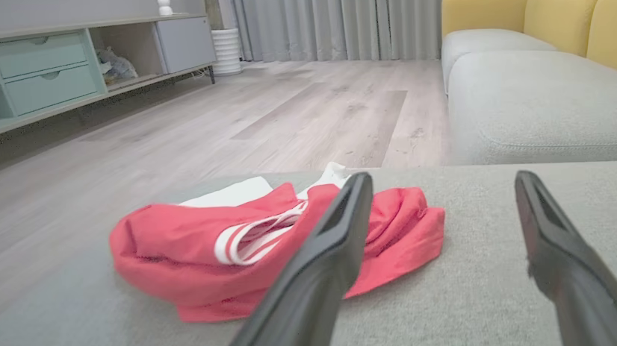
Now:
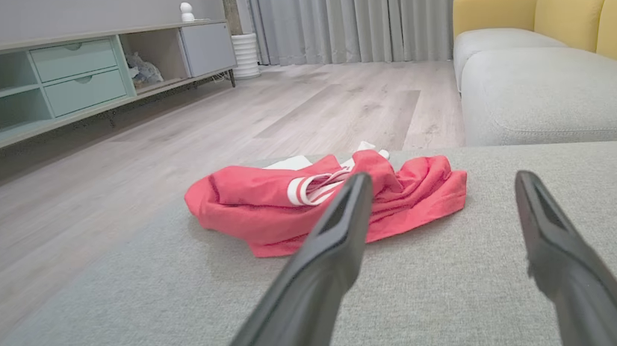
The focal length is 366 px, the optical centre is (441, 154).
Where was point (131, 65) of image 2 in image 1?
[103, 60]
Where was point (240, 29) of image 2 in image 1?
[221, 24]
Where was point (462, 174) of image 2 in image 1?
[439, 211]
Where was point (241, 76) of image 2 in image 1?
[222, 72]
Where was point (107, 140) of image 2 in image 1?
[74, 140]
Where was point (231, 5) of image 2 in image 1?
out of view
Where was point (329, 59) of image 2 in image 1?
[315, 56]
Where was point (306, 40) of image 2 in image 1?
[291, 36]
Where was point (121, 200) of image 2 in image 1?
[83, 207]
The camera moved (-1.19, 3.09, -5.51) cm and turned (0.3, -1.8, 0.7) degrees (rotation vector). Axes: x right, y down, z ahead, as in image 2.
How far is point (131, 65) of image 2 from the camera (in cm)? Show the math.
In image 1: (103, 60)
Lens distortion: too large to triangulate
Depth by eye ≈ 213.6 cm
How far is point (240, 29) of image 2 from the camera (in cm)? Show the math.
In image 1: (221, 24)
Lens distortion: small
Corrected for the turn = (221, 24) rotated by (-0.3, 1.8, -0.7) degrees = (235, 31)
Parallax in x = 235 - 240 = -5 px, too small to triangulate
Depth by eye ≈ 309.9 cm
